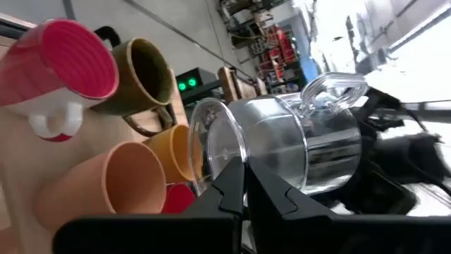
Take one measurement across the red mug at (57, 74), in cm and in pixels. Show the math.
Physical span ≈ 11.5 cm
Edge pixels: (20, 114), (95, 35)
Span in pixels = √((95 - 20)² + (114 - 35)²) = 109 px
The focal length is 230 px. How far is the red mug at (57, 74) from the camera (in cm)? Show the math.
Distance from the camera = focal length · physical span / span in pixels = 230 · 11.5 / 109 = 24.3 cm
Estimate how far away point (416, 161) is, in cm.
24.2
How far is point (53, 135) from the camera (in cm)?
22.4
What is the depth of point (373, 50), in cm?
448.8
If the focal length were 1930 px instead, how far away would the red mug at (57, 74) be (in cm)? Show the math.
Distance from the camera = focal length · physical span / span in pixels = 1930 · 11.5 / 109 = 203.6 cm
